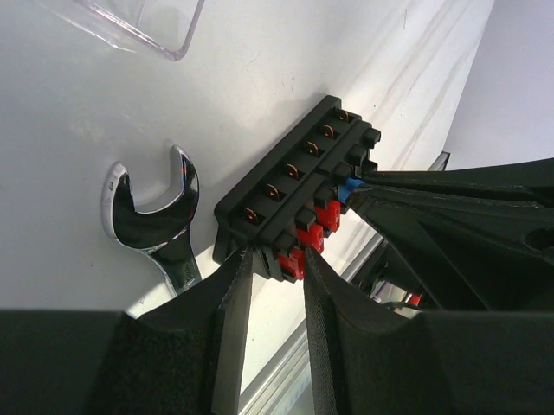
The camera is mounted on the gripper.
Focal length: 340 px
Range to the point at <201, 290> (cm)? around 9.3 centimetres
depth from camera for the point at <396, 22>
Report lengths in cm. around 22.2 centimetres
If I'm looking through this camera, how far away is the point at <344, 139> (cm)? around 17.2 centimetres
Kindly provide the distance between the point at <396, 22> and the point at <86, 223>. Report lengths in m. around 0.223 metres
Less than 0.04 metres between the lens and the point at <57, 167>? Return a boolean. false
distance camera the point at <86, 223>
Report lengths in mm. around 98 millimetres
